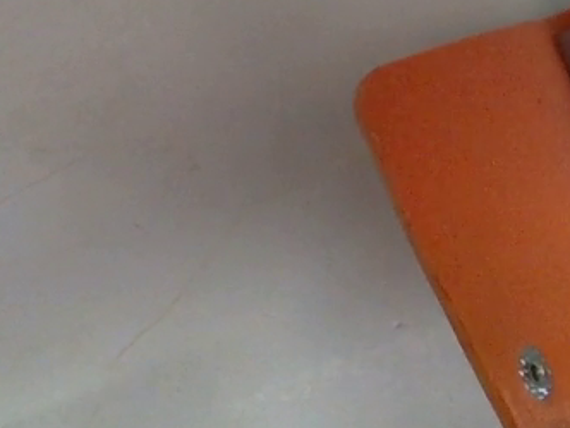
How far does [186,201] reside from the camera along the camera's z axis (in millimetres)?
160

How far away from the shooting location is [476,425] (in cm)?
18.1

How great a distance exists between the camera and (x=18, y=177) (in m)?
0.16

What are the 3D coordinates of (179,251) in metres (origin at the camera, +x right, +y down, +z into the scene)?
(-0.026, 0.009, 0.164)

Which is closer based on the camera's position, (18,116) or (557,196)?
(557,196)

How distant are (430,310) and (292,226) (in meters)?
0.04

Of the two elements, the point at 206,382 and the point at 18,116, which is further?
the point at 206,382

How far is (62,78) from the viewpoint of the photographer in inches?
5.93

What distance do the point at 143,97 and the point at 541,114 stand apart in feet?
0.28

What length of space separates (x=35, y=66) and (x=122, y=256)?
50 millimetres

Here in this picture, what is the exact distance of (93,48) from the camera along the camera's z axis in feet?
0.49

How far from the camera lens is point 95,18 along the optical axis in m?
0.15

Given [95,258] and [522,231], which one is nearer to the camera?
[522,231]

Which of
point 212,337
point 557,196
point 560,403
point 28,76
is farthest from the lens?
point 212,337

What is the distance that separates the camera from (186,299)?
167mm

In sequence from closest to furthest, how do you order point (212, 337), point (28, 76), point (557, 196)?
point (557, 196) → point (28, 76) → point (212, 337)

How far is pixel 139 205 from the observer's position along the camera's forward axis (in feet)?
0.53

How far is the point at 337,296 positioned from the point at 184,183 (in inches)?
1.84

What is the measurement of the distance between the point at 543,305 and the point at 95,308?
4.10 inches

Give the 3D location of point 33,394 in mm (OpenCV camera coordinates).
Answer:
(-66, 48, 172)

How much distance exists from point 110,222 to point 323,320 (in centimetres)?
5.8

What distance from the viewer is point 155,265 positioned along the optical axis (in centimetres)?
16.4

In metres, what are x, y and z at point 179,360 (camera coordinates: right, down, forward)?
(-0.027, 0.037, 0.172)
